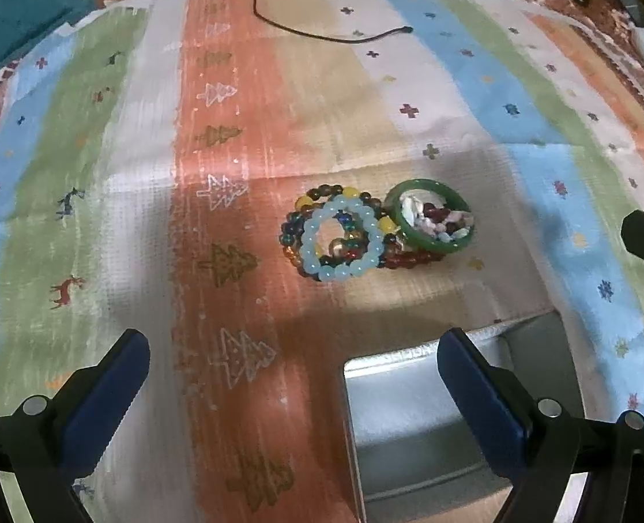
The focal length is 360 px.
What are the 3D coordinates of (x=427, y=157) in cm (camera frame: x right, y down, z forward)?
(9.8, -9.4, 30.6)

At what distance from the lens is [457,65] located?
1.248 feet

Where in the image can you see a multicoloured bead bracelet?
(316, 200)

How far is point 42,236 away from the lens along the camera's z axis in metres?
0.239

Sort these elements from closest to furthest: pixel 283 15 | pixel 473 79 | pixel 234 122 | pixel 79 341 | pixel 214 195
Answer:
pixel 79 341 → pixel 214 195 → pixel 234 122 → pixel 473 79 → pixel 283 15

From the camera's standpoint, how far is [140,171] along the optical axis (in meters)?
0.271

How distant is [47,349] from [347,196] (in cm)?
26.5

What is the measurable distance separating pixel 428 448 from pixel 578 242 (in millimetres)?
241

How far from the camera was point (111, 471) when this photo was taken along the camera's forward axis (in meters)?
0.171

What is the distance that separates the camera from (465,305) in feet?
0.829

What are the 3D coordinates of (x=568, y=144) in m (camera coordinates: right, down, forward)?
(0.306, -0.134, 0.339)

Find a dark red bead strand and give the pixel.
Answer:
[409, 258]

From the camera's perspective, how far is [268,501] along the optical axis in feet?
0.583

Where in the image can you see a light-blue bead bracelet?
(343, 239)

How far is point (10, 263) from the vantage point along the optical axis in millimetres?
225

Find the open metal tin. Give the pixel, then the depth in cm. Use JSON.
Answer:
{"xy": [409, 436], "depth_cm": 20.6}

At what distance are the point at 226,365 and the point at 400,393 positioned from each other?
112mm

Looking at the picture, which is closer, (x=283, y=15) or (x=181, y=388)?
(x=181, y=388)

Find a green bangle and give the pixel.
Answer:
[432, 223]

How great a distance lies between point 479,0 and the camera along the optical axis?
0.510 meters

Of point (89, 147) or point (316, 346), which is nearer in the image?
point (316, 346)

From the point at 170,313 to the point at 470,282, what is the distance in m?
0.222
